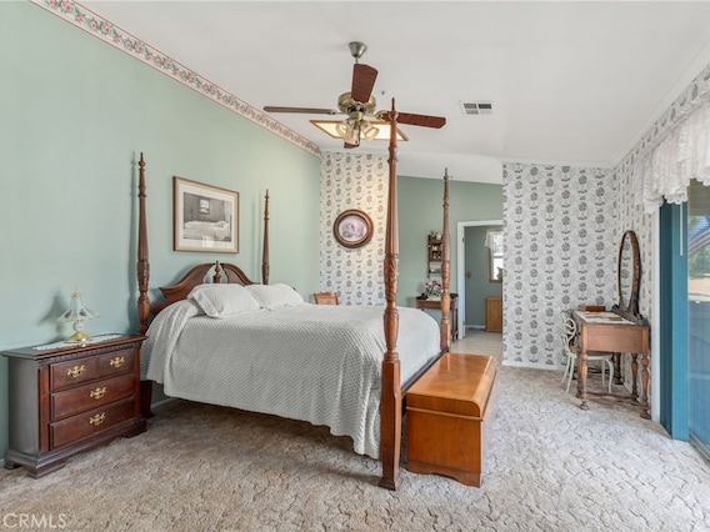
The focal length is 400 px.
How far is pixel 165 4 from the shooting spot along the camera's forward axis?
2665 millimetres

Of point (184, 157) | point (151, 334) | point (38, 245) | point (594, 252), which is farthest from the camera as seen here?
point (594, 252)

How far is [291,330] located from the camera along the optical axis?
9.05 feet

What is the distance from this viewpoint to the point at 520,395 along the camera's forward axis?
392 centimetres

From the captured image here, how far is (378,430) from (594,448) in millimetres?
1619

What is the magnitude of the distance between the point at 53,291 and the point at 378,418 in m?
2.32

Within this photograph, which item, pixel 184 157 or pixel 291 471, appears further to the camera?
pixel 184 157

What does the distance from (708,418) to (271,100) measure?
454cm

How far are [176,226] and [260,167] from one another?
1506 mm

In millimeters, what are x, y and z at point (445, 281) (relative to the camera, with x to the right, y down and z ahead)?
(842, 145, 3681)

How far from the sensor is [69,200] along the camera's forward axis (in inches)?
110

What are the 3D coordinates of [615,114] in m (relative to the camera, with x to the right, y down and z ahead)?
(2.21, -1.29, 3.35)

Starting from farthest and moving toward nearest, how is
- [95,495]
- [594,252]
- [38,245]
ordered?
[594,252]
[38,245]
[95,495]

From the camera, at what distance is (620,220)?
4.50m

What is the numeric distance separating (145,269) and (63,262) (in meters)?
0.55

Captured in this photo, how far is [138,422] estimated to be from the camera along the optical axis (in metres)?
2.91

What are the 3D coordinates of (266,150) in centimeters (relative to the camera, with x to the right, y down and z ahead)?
(-109, -143, 493)

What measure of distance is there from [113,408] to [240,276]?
1881mm

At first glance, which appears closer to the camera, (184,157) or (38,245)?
(38,245)

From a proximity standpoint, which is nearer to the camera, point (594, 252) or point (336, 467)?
point (336, 467)

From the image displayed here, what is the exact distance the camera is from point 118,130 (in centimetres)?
314

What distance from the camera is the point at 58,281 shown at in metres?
2.73

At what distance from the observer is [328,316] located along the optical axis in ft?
10.8
